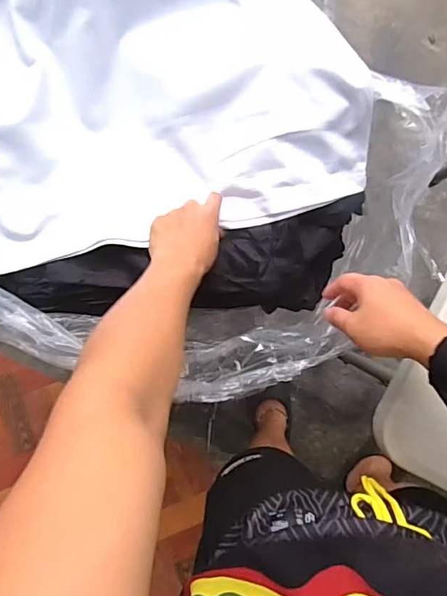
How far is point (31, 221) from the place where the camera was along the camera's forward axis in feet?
2.123

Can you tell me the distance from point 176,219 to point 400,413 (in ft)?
1.125

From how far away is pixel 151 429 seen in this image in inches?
13.22

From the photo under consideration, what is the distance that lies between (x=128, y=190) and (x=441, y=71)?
1.104 meters

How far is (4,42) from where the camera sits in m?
0.619

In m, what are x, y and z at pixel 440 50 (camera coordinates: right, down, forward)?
(0.619, -0.706, 1.310)

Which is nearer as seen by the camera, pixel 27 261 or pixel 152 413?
pixel 152 413

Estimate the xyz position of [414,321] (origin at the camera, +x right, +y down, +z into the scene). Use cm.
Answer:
(17.2, 2.0, 42.3)

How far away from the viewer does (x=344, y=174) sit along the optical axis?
0.645 m

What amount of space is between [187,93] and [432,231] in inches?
37.53

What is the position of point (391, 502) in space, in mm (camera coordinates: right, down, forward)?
(178, 216, 506)

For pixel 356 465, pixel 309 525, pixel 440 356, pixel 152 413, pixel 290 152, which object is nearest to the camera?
pixel 152 413

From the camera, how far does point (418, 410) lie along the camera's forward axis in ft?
1.767

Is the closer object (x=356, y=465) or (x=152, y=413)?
(x=152, y=413)

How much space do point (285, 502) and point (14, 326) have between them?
14.27 inches

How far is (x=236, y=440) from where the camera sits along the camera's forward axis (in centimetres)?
137.2

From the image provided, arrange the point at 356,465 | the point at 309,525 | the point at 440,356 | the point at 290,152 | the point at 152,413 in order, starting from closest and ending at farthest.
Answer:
the point at 152,413 < the point at 440,356 < the point at 309,525 < the point at 290,152 < the point at 356,465

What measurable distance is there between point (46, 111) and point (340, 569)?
62.6cm

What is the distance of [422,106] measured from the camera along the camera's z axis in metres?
0.582

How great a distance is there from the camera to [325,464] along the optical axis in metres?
1.321

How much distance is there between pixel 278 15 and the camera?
1.997 feet

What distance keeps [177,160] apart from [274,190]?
0.496 ft

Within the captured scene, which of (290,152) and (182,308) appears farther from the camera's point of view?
(290,152)
